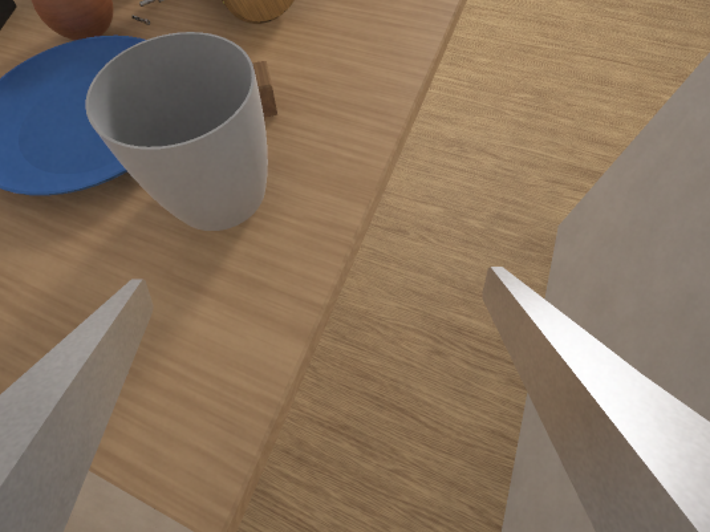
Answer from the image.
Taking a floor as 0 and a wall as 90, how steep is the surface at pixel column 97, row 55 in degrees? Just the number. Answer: 26
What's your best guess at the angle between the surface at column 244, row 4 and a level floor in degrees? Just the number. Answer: 90
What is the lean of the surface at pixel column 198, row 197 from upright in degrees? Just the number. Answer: 5
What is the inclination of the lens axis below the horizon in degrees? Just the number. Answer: 64
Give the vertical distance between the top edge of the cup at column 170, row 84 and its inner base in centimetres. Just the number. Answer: 8.4
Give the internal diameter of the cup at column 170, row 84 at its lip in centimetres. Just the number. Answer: 8.0
